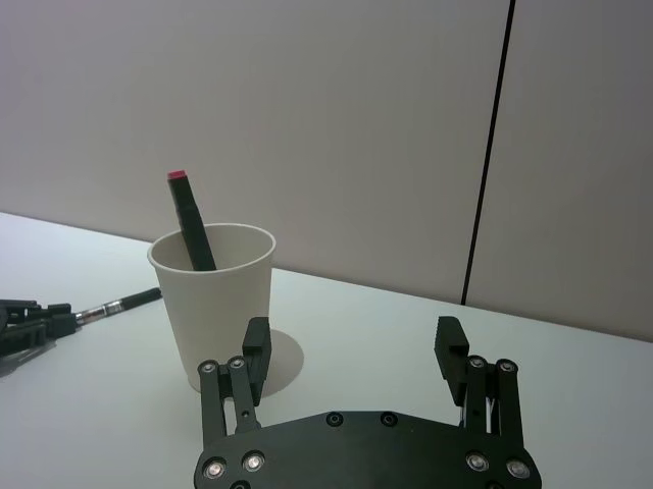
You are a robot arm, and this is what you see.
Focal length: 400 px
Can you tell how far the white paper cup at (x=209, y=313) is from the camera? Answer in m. 0.259 meters.
